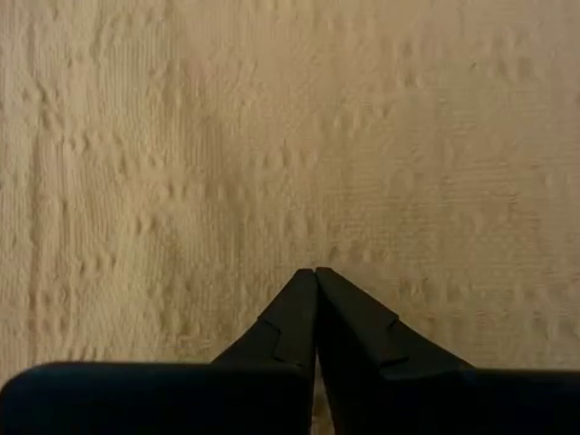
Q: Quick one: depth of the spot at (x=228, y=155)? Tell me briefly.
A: About 12.2 cm.
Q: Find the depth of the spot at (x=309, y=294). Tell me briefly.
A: I'd estimate 8.7 cm.
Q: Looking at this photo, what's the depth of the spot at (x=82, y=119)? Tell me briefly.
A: 12.7 cm.
